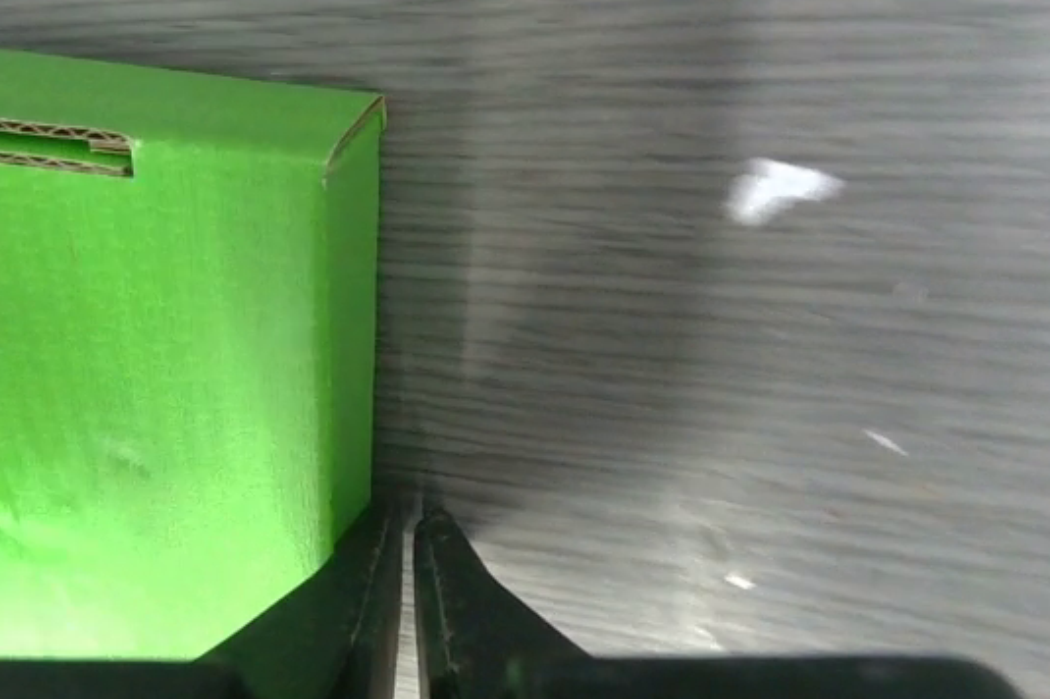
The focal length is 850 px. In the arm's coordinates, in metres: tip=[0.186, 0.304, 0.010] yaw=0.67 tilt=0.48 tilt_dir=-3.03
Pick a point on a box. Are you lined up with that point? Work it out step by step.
Box: at (55, 238)
Spot straight below the gripper: (404, 518)
Offset right in the picture ~ -0.029 m
Offset up in the picture ~ 0.061 m
Picture right, in the arm's axes = (cos(yaw), sin(yaw)) = (cos(0.67), sin(0.67)) = (0.784, 0.621)
Picture up, in the arm's axes = (-sin(yaw), cos(yaw)) = (-0.621, 0.784)
Move = offset right * picture right + offset up * picture up = -0.029 * (0.784, 0.621) + 0.061 * (-0.621, 0.784) = (-0.061, 0.030) m
New position = tip + move = (0.186, 0.304) + (-0.061, 0.030) = (0.125, 0.334) m
Distance to move = sqrt((-0.061)**2 + 0.030**2) = 0.068 m
Lined up (within 0.02 m)? 0.068 >= 0.02, so no
